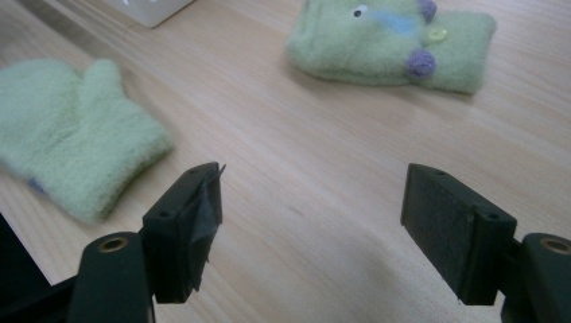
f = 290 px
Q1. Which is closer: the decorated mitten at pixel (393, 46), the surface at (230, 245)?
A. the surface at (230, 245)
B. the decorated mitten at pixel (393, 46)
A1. A

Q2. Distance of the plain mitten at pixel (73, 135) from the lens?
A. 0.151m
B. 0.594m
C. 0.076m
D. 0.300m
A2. A

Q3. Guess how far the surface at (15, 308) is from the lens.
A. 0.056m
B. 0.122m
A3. A

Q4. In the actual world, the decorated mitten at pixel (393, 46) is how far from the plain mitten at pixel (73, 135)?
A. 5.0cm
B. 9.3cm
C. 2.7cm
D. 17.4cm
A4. D

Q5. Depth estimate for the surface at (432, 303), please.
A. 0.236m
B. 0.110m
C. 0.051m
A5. B

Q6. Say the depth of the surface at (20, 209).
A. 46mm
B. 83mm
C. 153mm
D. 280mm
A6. C

